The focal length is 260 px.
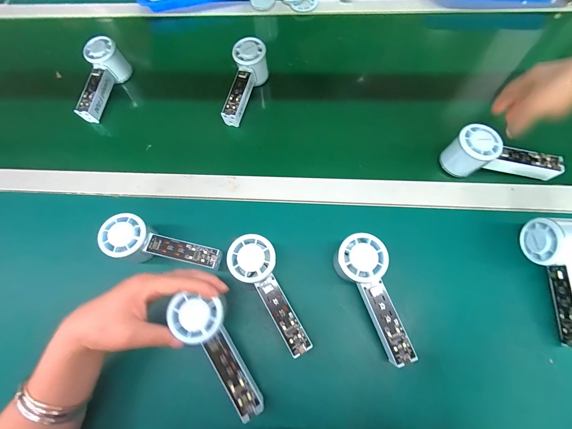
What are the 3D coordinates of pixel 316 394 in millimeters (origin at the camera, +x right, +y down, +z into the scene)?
(38, 229, 336)

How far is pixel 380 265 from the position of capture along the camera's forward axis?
30.9 cm

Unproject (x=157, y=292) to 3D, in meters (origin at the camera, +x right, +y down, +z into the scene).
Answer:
(-0.133, 0.081, 0.274)

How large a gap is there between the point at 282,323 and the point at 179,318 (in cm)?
11.7

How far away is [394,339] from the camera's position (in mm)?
301

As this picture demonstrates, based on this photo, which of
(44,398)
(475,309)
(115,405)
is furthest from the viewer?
(475,309)

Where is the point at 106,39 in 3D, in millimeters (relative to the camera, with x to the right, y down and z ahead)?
(-325, -317, 478)

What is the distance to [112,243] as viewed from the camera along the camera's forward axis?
0.34m

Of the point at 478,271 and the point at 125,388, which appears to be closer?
the point at 125,388

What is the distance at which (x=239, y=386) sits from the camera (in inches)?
11.46

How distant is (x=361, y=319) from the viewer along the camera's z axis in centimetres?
36.0

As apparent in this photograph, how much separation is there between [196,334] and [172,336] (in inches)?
1.01

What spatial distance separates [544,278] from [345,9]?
613 millimetres

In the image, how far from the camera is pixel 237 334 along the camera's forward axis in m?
0.35

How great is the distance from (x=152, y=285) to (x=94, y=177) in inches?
10.82

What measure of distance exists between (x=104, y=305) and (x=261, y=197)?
9.49 inches

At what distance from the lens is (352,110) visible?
23.36 inches

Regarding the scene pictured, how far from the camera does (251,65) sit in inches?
18.03

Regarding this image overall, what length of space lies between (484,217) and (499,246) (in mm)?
44

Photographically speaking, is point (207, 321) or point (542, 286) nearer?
point (207, 321)

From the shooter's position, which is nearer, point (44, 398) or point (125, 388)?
point (44, 398)

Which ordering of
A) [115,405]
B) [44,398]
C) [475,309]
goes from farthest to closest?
[475,309] → [115,405] → [44,398]

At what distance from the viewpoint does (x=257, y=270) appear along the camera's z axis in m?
0.31
